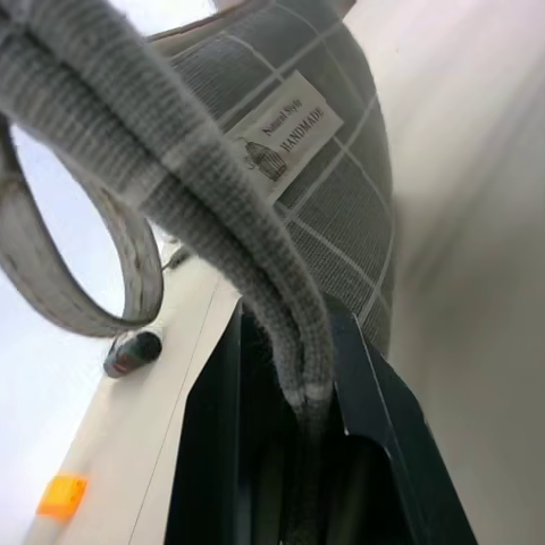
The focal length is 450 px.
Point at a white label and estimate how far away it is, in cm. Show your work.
Position in the image: (283, 133)
Opposite edges: (258, 107), (309, 162)
Apparent size = √((309 − 258)² + (162 − 107)²) = 75 px
Physical size ≈ 2.1 cm
Depth = focal length × physical size ÷ apparent size = 450 × 2.1 ÷ 75 = 12.6 cm
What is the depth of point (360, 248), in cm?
12.5
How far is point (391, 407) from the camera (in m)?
0.061
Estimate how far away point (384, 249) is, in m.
0.137
